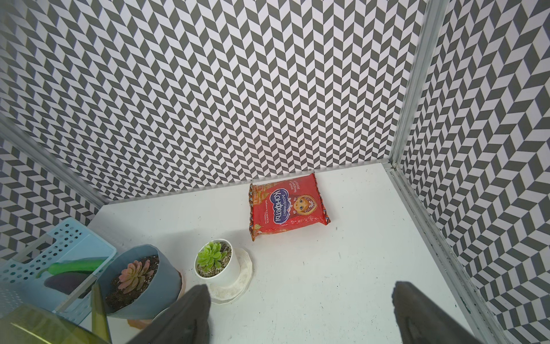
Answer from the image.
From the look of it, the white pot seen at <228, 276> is 449 mm from the camera.
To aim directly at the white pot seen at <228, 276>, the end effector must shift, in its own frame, down.
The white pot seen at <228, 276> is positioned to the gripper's left.
